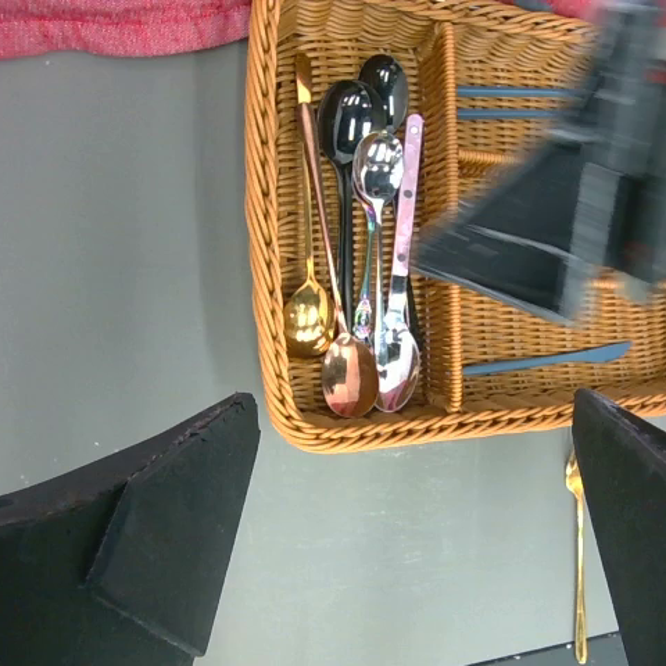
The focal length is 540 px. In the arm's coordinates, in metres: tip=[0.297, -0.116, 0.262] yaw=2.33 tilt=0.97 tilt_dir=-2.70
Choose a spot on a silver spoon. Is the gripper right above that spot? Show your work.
Silver spoon: at (379, 165)
Spot straight below the gripper: (289, 374)
Offset right in the picture ≈ 0.064 m
Offset up in the picture ≈ 0.138 m
Picture right, in the arm's axes = (cos(yaw), sin(yaw)) = (cos(2.33), sin(2.33)) = (-0.688, 0.725)
Picture up, in the arm's axes = (-sin(yaw), cos(yaw)) = (-0.725, -0.688)
Move = offset right × picture right + offset up × picture up = 0.064 × (-0.688, 0.725) + 0.138 × (-0.725, -0.688) = (-0.144, -0.049) m
Target = tip + move = (0.297, -0.116) + (-0.144, -0.049) = (0.153, -0.165) m
Distance to move = √((-0.144)² + (-0.049)²) = 0.152 m
Lined up (within 0.02 m)? 0.152 ≥ 0.02, so no
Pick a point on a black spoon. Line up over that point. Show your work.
Black spoon: at (351, 110)
Spot straight below the gripper: (289, 374)
Offset right in the picture ≈ 0.043 m
Offset up in the picture ≈ 0.170 m
Picture right, in the arm's axes = (cos(yaw), sin(yaw)) = (cos(2.33), sin(2.33)) = (-0.688, 0.725)
Picture up, in the arm's axes = (-sin(yaw), cos(yaw)) = (-0.725, -0.688)
Move = offset right × picture right + offset up × picture up = 0.043 × (-0.688, 0.725) + 0.170 × (-0.725, -0.688) = (-0.153, -0.086) m
Target = tip + move = (0.297, -0.116) + (-0.153, -0.086) = (0.144, -0.202) m
Distance to move = √((-0.153)² + (-0.086)²) = 0.176 m
Lined up to begin with (within 0.02 m)? 0.176 ≥ 0.02, so no
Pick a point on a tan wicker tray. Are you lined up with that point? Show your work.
Tan wicker tray: at (450, 42)
Spot straight below the gripper: (289, 374)
Offset right in the picture ≈ 0.102 m
Offset up in the picture ≈ 0.215 m
Picture right, in the arm's axes = (cos(yaw), sin(yaw)) = (cos(2.33), sin(2.33)) = (-0.688, 0.725)
Picture up, in the arm's axes = (-sin(yaw), cos(yaw)) = (-0.725, -0.688)
Move = offset right × picture right + offset up × picture up = 0.102 × (-0.688, 0.725) + 0.215 × (-0.725, -0.688) = (-0.226, -0.074) m
Target = tip + move = (0.297, -0.116) + (-0.226, -0.074) = (0.071, -0.190) m
Distance to move = √((-0.226)² + (-0.074)²) = 0.238 m
Lined up (within 0.02 m)? 0.238 ≥ 0.02, so no
